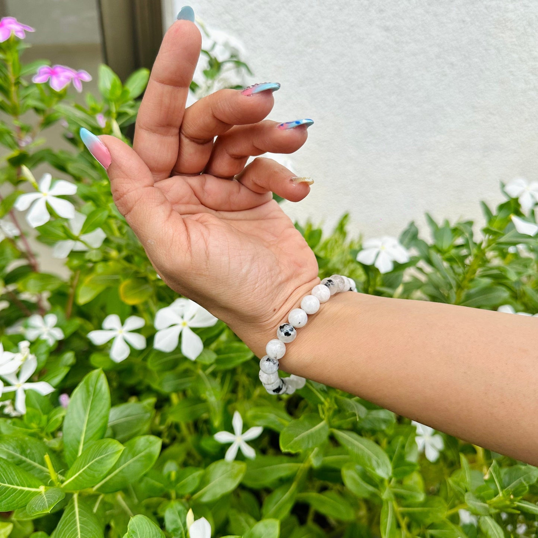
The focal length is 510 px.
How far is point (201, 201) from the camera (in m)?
0.275
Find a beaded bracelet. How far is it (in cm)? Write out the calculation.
Position in the image: (291, 333)
Edges: (266, 389), (334, 274)
Span in the image = √((334 − 266)² + (389 − 274)²) = 134 px
Physical span ≈ 6.8 cm
Depth = focal length × physical span / span in the image = 510 × 6.8 / 134 = 25.9 cm
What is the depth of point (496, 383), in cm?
20.6
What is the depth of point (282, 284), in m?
0.268
